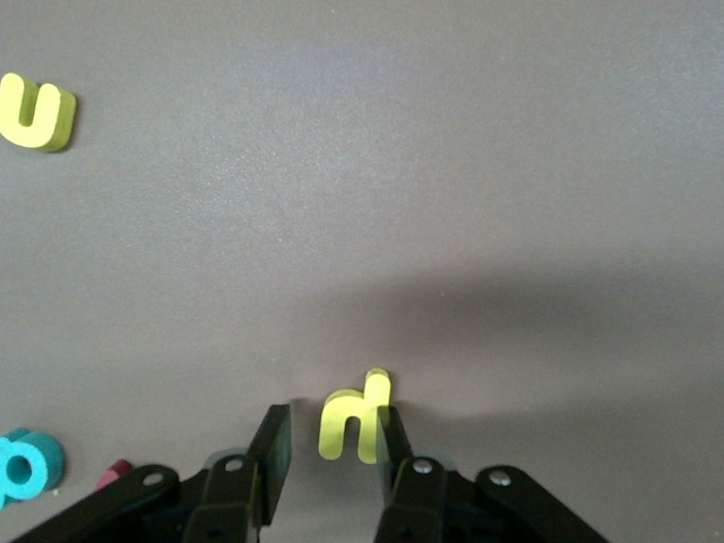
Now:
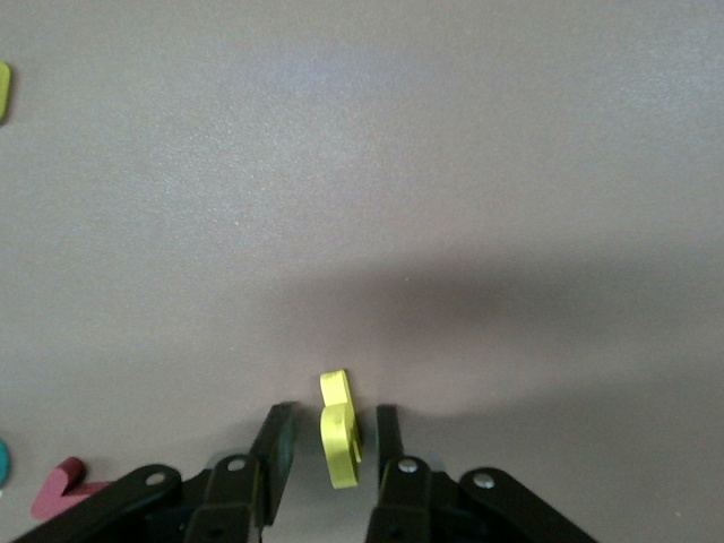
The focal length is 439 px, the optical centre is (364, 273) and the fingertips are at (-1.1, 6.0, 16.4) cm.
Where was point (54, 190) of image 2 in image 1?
[112, 209]
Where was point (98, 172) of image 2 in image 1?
[152, 192]
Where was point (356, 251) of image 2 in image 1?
[393, 267]
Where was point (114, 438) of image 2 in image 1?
[161, 442]
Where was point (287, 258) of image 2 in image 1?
[327, 273]
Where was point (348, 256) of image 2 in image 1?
[386, 271]
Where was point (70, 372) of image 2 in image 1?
[122, 379]
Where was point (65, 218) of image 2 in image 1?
[120, 235]
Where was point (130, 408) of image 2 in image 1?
[177, 415]
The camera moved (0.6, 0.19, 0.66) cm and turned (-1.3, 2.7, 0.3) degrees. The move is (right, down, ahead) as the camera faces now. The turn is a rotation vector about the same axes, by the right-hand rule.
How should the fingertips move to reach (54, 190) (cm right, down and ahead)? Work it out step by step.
In image 1: (112, 209)
Lens distortion: small
Without the rotation = (112, 209) rotated by (1.3, -2.7, -0.3) degrees = (82, 198)
Shift in x = 82 − 54 = 28 px
Pixels from centre = 82 − 364 = -282 px
Depth = (focal length × move right − pixels from centre × move ahead) / shift = (439 × 0.6 − (-282) × 0.66) / 28 = (263.4 − (-186.12)) / 28 = 449.52 / 28 = 16.1 cm
Right of the camera = (x − centre x) × depth / focal length = (54 − 364) × 16.1 / 439 = -11.4 cm
Down from the camera = (y − centre y) × depth / focal length = (190 − 273) × 16.1 / 439 = -3.0 cm
Offset = (right, down, depth) − fingertips = (-11.4, -3.0, 16.1) − (-1.1, 6.0, 16.4) = (-10.3, -9.0, -0.3) cm
Between the fingers? no
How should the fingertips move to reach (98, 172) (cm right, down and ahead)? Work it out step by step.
In image 1: (152, 192)
Lens distortion: small
Without the rotation = (152, 192) rotated by (1.3, -2.7, -0.3) degrees = (124, 181)
Shift in x = 124 − 98 = 26 px
Pixels from centre = 124 − 364 = -240 px
Depth = (focal length × move right − pixels from centre × move ahead) / shift = (439 × 0.6 − (-240) × 0.66) / 26 = (263.4 − (-158.4)) / 26 = 421.8 / 26 = 16.2 cm
Right of the camera = (x − centre x) × depth / focal length = (98 − 364) × 16.2 / 439 = -9.8 cm
Down from the camera = (y − centre y) × depth / focal length = (172 − 273) × 16.2 / 439 = -3.7 cm
Offset = (right, down, depth) − fingertips = (-9.8, -3.7, 16.2) − (-1.1, 6.0, 16.4) = (-8.7, -9.7, -0.2) cm
Between the fingers? no
